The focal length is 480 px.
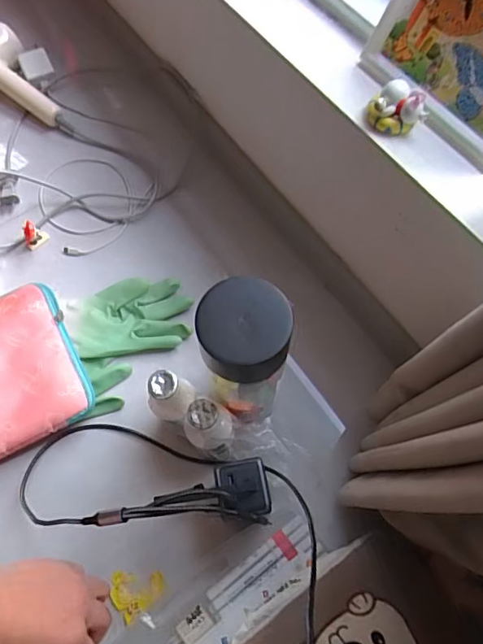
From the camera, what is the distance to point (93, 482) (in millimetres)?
585

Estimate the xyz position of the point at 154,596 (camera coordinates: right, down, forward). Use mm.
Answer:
(-95, 301, 529)

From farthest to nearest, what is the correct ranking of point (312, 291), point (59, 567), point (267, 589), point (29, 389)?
1. point (312, 291)
2. point (29, 389)
3. point (267, 589)
4. point (59, 567)

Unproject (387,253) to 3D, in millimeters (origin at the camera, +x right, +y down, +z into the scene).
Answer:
(168, -79, 553)

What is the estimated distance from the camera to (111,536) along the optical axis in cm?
57.3

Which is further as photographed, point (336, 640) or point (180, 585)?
point (180, 585)

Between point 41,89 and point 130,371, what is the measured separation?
0.54 m

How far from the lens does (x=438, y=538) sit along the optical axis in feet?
1.46

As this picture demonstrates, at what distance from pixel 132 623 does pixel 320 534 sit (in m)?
0.22

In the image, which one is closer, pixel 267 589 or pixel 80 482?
pixel 267 589

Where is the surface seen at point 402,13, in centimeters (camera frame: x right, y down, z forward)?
(15.9, -30.4, 47.4)

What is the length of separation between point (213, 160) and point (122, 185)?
0.14 m

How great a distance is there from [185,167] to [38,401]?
16.32 inches

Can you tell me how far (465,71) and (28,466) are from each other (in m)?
0.64

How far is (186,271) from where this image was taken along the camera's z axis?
70.7 cm

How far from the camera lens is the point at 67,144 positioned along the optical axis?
2.589 ft

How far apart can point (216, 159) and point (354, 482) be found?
0.50m

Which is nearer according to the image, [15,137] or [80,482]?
[80,482]

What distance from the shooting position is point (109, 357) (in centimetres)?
63.8

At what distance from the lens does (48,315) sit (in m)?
0.62

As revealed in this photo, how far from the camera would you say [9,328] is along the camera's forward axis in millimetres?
612

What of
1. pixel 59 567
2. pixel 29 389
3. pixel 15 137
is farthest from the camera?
pixel 15 137

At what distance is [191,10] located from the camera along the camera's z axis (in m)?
0.61
